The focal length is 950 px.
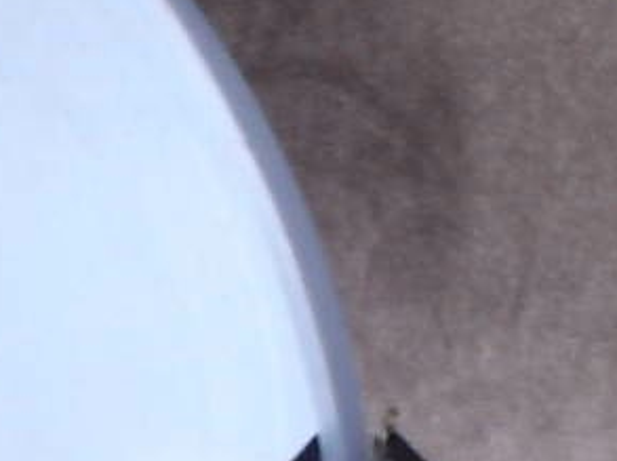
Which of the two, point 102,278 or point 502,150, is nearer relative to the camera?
point 102,278

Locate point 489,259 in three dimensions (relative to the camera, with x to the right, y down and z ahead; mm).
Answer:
(45, 7, 235)

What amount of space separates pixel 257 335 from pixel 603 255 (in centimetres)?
10.3

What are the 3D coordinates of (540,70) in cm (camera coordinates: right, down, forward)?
(5.7, -3.9, 23.2)

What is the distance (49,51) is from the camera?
0.17m

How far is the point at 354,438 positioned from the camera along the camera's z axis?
114 mm

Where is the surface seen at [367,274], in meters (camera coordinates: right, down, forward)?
(0.016, 0.012, 0.253)

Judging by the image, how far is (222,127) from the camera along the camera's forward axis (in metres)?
0.12

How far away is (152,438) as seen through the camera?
0.17 metres

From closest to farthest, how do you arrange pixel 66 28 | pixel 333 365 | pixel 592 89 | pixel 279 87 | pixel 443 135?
pixel 333 365 < pixel 66 28 < pixel 592 89 < pixel 443 135 < pixel 279 87

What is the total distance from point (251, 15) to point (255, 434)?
15.7cm

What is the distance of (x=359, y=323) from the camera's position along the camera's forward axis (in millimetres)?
254

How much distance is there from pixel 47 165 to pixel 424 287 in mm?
107

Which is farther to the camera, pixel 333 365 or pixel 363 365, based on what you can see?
pixel 363 365

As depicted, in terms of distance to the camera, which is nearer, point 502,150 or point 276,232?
point 276,232

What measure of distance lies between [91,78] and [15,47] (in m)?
0.02

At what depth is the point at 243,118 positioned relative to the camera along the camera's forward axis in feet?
0.39

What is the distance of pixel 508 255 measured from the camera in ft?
0.76

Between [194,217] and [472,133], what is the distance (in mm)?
105

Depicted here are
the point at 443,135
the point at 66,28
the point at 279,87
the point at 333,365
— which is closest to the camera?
the point at 333,365

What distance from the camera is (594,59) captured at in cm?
22.5

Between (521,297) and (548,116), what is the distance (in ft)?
0.15

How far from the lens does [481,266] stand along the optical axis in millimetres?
236
